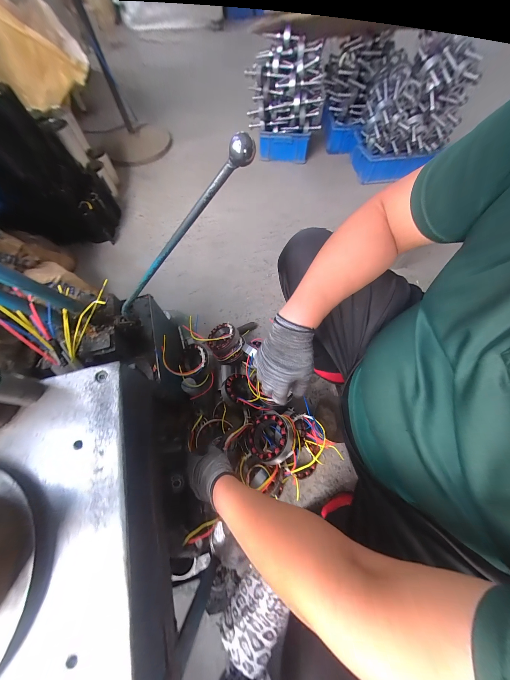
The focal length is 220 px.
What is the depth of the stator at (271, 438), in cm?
57.7
